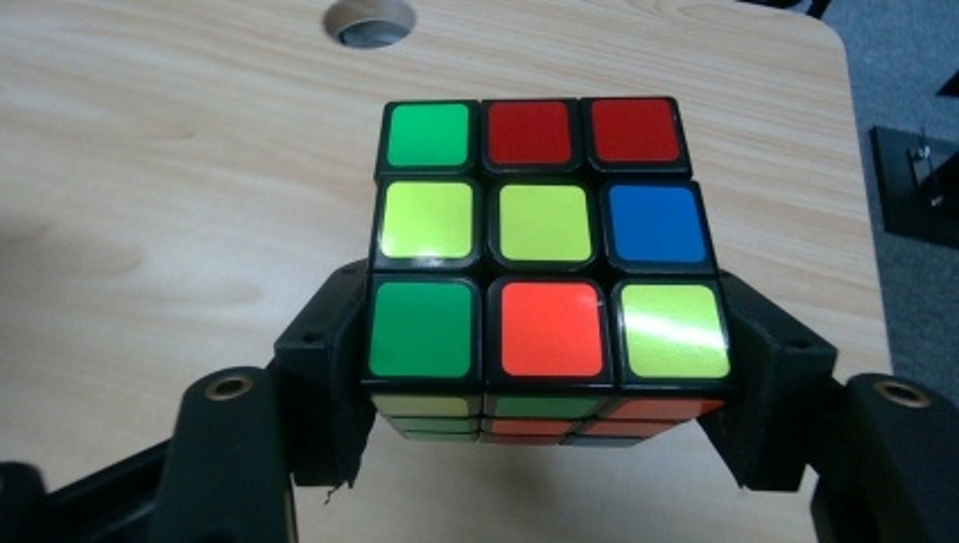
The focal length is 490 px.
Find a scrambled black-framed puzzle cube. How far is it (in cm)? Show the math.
Location: (548, 238)
Edges: (369, 271), (718, 271)
Size in the image = 718 − 369 = 349 px
Physical size ≈ 5.1 cm
Depth = focal length × physical size / size in the image = 490 × 5.1 / 349 = 7.2 cm
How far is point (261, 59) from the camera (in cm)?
24.3
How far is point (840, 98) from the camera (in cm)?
24.1
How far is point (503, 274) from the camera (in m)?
0.072
